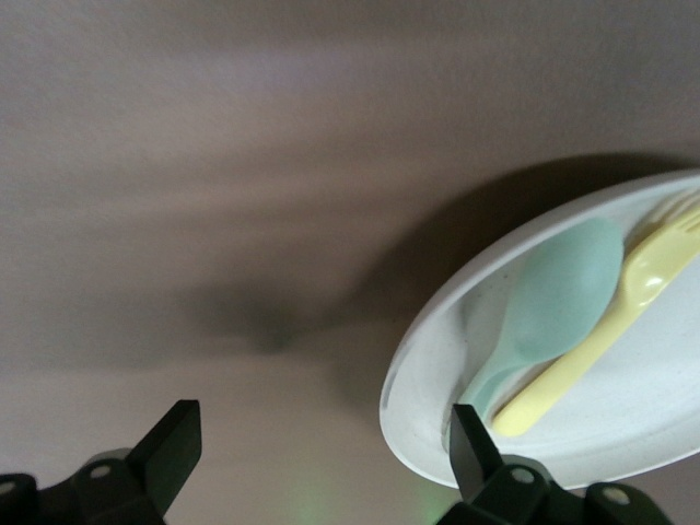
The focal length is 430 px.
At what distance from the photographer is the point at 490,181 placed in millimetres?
143

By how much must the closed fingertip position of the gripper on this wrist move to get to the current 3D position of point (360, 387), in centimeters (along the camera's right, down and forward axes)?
(1.4, -0.4, 4.2)

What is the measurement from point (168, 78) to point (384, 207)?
0.245 feet

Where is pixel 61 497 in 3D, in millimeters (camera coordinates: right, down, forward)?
(-70, 56, 102)

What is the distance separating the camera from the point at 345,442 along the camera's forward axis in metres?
0.235

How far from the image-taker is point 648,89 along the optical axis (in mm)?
128

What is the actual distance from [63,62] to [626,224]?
17.7cm

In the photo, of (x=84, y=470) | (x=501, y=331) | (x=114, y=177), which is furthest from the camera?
(x=501, y=331)

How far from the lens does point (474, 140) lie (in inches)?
5.24

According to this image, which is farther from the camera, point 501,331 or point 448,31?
point 501,331

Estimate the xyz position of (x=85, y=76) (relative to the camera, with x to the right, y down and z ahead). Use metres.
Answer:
(-0.071, -0.051, 0.111)

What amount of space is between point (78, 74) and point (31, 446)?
0.635 ft

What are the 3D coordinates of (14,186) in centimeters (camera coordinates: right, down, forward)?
(-10.3, -2.5, 12.8)

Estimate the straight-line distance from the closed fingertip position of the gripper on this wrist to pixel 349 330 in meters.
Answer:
0.040

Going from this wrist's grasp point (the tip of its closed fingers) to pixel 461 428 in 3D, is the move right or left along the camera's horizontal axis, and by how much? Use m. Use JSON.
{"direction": "right", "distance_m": 0.045}

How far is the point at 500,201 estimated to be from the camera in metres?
0.149

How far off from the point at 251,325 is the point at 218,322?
13 millimetres

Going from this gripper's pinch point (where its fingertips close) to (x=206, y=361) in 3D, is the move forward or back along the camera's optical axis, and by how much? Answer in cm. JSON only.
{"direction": "forward", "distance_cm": 1.9}

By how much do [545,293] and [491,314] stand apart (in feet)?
0.108

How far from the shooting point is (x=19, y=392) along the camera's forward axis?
185 mm

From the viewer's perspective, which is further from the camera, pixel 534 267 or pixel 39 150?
pixel 534 267

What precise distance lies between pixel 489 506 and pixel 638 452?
20.1 cm

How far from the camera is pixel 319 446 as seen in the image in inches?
9.25

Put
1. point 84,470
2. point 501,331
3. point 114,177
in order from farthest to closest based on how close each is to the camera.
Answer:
1. point 501,331
2. point 114,177
3. point 84,470

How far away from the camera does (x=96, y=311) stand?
161mm

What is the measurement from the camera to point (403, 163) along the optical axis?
13.5 centimetres

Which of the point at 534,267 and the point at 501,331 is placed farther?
the point at 501,331
